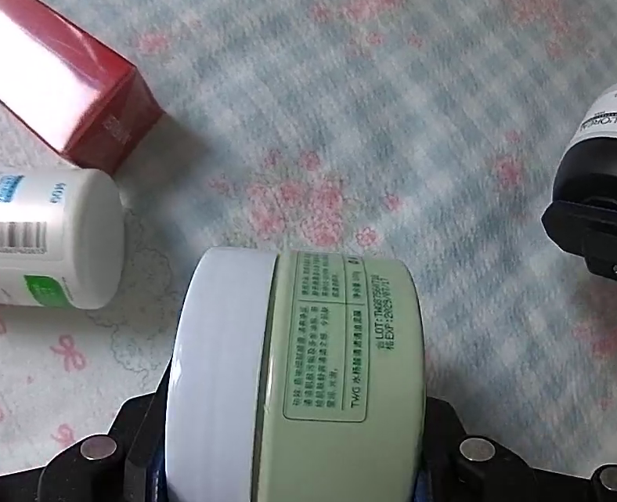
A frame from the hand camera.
As for the point at column 423, row 18 and the point at column 565, row 246, the farther away is the point at column 423, row 18.
The straight-line distance between the point at column 68, row 90 and the point at column 423, row 18 is 15.4 cm.
The point at column 410, row 193 appears at a camera distance of 18.7 cm.
The point at column 410, row 193 lies at a distance from the point at column 149, row 5 of about 14.3 cm.
The point at column 68, row 90 sits 14.5 cm from the camera.
The distance from the point at column 331, row 229 to the point at column 565, row 246 is 8.6 cm.
